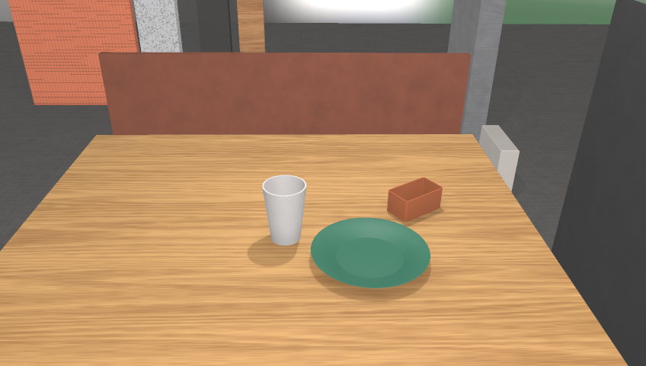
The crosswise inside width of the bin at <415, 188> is 0.051m.
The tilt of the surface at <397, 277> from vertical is 70°.
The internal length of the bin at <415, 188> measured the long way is 0.094m.
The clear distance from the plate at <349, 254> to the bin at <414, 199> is 0.037m.
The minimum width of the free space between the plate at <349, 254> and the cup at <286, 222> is 0.030m.
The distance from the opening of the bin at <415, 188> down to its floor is 0.043m.
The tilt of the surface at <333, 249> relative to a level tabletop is 21°.
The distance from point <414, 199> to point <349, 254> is 0.179m.
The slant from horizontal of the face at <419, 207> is 90°.
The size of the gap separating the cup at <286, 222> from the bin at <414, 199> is 0.183m.
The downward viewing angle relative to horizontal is 29°.
